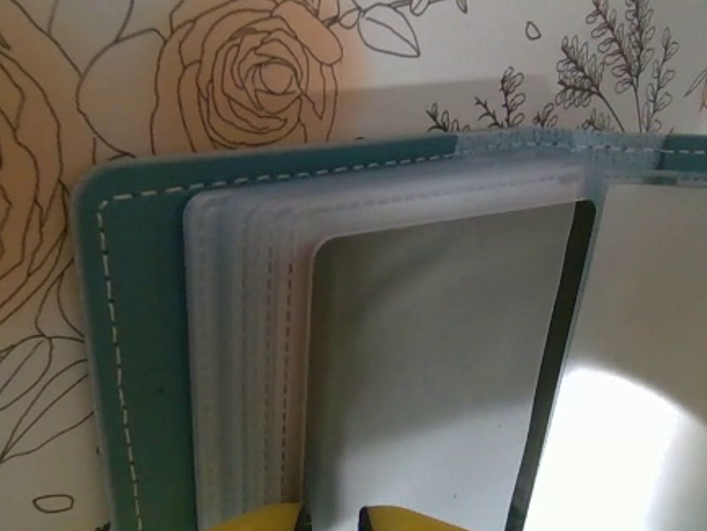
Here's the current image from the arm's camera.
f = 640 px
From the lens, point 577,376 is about 12.4 centimetres away.
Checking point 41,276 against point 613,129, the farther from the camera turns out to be point 613,129.
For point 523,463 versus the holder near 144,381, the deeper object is point 523,463.
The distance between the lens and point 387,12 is 9.0 centimetres.
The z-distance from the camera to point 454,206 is 8.7 centimetres.
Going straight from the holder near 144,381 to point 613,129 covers 10.4 centimetres.
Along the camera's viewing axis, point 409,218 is 8.3 centimetres out.
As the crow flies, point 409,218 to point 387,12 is 3.0 centimetres.
